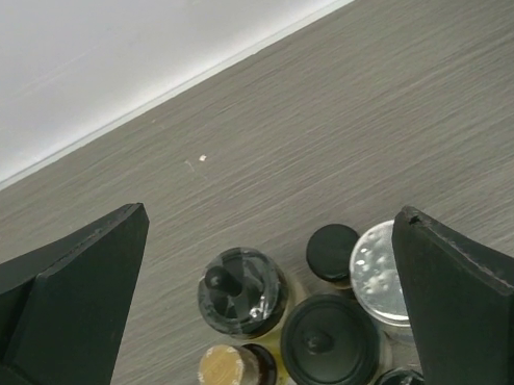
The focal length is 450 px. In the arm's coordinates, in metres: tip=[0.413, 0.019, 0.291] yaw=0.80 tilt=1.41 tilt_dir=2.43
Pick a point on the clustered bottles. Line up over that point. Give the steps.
Clustered bottles: pixel (328, 343)
Spot straight below the gripper: (354, 313)
Gap right in the picture ≈ -0.017 m
Gap up in the picture ≈ -0.018 m
Picture right, in the arm's axes = (cos(yaw), sin(yaw)) = (cos(0.80), sin(0.80)) = (0.697, 0.717)
Picture up, in the arm's axes = (-sin(yaw), cos(yaw)) = (-0.717, 0.697)
Move = gap right * picture right + gap up * picture up = -0.017 * (0.697, 0.717) + (-0.018) * (-0.717, 0.697) = (0.001, -0.025) m
Goal = tip + move = (0.413, 0.019) + (0.001, -0.025) = (0.414, -0.006) m
Length of the move = sqrt(0.001^2 + (-0.025)^2) = 0.025 m
Lined up already (within 0.02 m)? 0.025 >= 0.02, so no
